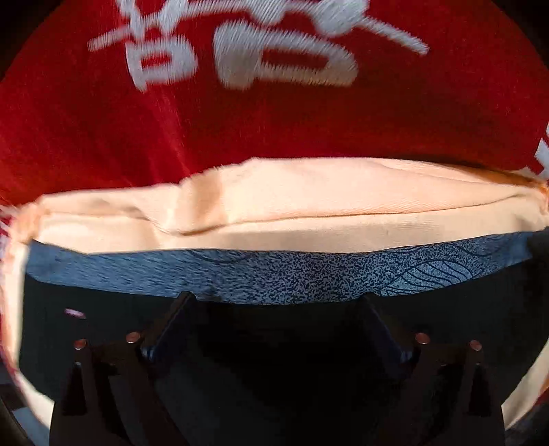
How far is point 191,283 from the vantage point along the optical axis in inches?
5.18
